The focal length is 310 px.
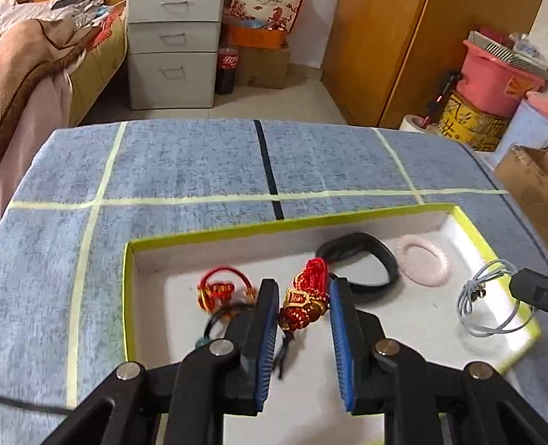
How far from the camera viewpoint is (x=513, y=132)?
0.772m

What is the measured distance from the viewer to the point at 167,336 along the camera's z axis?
0.174 meters

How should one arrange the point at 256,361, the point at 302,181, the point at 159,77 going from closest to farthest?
the point at 256,361, the point at 302,181, the point at 159,77

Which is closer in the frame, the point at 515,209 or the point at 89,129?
the point at 89,129

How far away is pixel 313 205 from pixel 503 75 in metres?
0.945

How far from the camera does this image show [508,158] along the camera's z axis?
597 millimetres

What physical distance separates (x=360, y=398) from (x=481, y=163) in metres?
0.441

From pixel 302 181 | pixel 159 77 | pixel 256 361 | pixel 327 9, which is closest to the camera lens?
pixel 256 361

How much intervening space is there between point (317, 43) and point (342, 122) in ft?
1.856

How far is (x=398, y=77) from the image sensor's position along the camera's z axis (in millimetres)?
927

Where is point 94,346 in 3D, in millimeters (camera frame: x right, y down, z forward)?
(-113, 77, 159)

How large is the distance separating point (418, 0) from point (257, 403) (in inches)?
42.90

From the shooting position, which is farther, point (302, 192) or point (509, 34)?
point (509, 34)

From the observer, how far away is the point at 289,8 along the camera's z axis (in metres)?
1.236

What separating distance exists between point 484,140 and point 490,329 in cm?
100.2

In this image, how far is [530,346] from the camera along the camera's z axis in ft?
0.624

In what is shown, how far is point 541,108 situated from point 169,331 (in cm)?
111.3

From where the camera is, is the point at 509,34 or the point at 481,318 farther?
the point at 509,34

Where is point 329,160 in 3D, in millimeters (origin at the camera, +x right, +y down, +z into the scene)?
(57, -64, 314)

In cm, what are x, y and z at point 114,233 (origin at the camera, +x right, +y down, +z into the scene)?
(-12.3, 1.0, 21.7)

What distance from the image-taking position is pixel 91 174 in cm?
25.4

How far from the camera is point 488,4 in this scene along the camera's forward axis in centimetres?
67.6

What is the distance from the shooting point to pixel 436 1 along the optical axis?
2.287 feet
